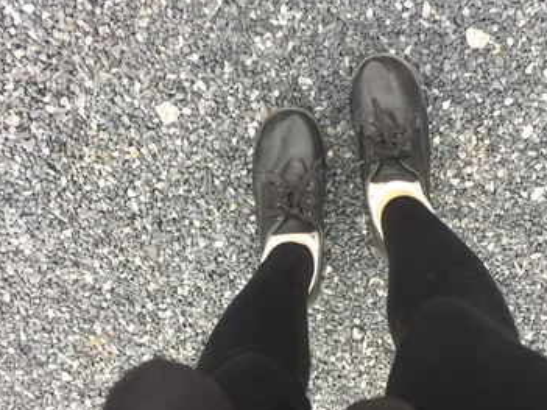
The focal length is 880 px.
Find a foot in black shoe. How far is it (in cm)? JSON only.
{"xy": [390, 134], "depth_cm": 107.8}
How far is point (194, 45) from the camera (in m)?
1.039
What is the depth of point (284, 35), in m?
1.039
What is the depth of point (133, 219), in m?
1.105
